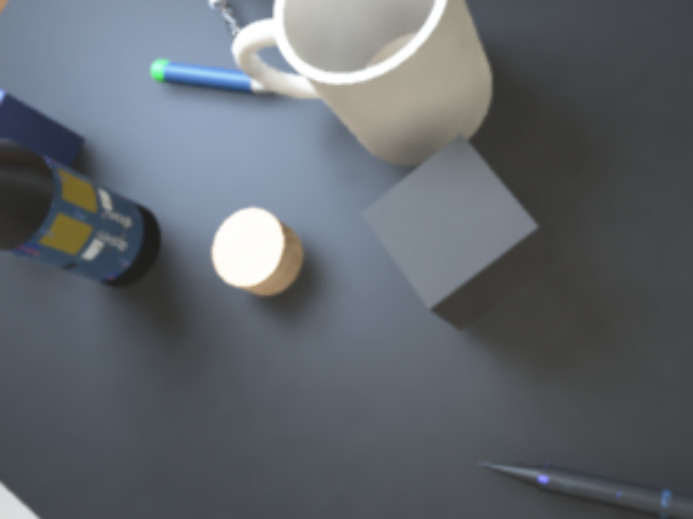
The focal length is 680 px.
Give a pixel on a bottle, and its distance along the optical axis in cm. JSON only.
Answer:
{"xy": [23, 204], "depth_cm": 30.0}

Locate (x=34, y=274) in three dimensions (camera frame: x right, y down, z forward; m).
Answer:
(-0.185, 0.009, 0.412)

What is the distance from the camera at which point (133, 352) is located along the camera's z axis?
0.369 metres

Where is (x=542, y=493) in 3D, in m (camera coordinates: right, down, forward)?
(0.080, 0.096, 0.269)

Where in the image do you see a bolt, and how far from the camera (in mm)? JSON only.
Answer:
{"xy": [224, 12], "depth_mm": 396}

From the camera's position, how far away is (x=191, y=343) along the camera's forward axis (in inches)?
13.99

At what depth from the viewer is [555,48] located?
319mm

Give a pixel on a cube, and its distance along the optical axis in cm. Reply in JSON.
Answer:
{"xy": [459, 233], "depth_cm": 25.9}

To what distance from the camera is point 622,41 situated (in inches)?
12.08

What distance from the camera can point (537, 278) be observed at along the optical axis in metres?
0.294

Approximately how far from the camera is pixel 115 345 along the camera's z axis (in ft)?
1.228

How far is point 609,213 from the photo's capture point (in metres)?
0.289

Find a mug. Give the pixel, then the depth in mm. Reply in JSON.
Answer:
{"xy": [365, 23], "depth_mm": 331}

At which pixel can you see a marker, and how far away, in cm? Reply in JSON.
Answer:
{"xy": [206, 77], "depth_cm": 38.3}

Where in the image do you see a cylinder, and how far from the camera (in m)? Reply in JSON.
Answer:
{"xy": [258, 253], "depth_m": 0.328}

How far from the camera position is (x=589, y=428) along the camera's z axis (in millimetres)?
269
